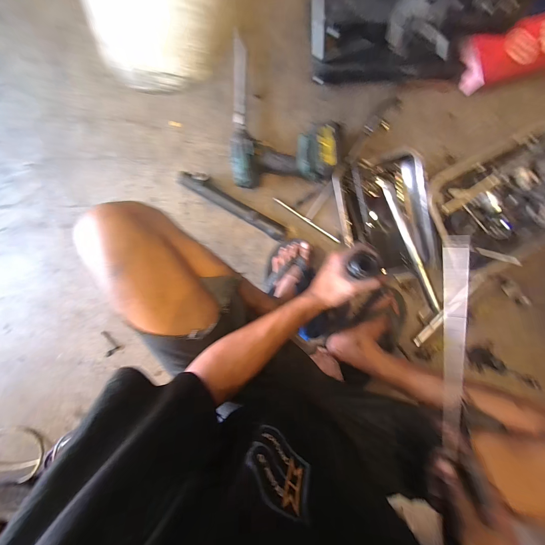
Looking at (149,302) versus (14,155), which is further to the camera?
(14,155)

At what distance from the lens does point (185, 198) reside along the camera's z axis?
24.84 inches

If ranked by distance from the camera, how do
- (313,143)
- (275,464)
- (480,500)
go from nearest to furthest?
(275,464), (480,500), (313,143)

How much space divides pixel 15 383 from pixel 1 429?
15.2 cm

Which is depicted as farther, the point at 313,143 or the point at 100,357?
the point at 100,357

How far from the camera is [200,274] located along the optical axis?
37.6 cm

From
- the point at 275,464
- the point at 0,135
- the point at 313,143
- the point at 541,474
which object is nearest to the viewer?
the point at 275,464

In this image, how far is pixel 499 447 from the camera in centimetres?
37.7

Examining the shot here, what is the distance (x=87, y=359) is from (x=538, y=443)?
3.227ft

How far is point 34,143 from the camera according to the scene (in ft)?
2.050

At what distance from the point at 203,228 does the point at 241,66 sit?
41.0cm

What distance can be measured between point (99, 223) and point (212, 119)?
45.7cm

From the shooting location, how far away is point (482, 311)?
0.669 m

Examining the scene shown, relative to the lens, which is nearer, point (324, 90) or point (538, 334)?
point (324, 90)

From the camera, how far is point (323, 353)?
0.643 metres

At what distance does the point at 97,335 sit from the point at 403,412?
75.6 cm

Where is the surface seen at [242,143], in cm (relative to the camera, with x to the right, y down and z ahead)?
(-7.0, -30.3, 56.1)

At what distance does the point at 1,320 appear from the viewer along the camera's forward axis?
0.666 metres

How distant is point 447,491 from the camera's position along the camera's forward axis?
281mm

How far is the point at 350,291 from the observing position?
363 millimetres

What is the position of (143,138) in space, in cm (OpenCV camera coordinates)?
(-32.5, -33.9, 60.1)

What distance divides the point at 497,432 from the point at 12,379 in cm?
115.2

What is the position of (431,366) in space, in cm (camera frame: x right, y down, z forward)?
(43.0, 25.4, 64.5)
